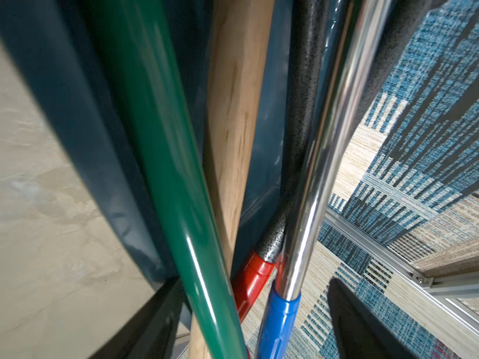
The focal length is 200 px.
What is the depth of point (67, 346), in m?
0.17
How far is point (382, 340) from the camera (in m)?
0.06
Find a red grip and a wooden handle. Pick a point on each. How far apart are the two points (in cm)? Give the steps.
Red grip: at (251, 277), depth ≈ 16.3 cm
Wooden handle: at (241, 18), depth ≈ 8.9 cm
Offset across the image ≈ 14.3 cm
Depth offset = 16.3 − 8.9 = 7.4 cm
Total distance = √(offset across the image² + depth offset²) = √(14.3² + 7.4²) = 16.1 cm
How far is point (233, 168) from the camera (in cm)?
10.8
